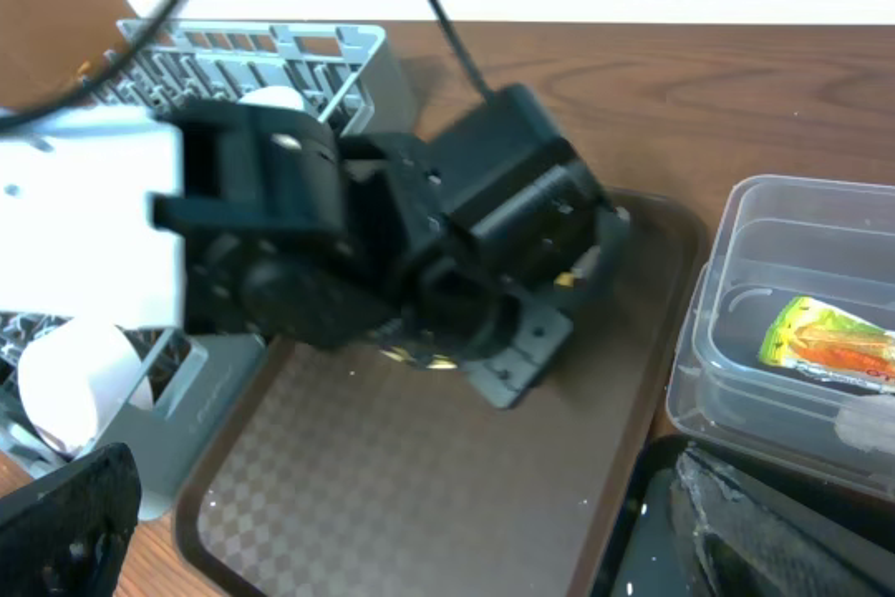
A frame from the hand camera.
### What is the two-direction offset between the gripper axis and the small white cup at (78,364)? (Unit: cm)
left by 23.8 cm, down by 13.9 cm

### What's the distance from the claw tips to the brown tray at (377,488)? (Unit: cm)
31.1 cm

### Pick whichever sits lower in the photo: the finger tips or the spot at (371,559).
the spot at (371,559)

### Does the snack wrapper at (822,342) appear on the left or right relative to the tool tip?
right

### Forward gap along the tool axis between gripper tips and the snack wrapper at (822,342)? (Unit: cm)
21.4 cm

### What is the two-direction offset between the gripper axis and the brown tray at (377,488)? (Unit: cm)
left by 1.5 cm, down by 21.6 cm

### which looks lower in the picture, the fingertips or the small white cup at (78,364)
the fingertips

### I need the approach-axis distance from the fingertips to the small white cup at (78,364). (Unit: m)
0.266 m

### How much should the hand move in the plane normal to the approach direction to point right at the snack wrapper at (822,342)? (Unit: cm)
right by 25.9 cm, down by 8.9 cm

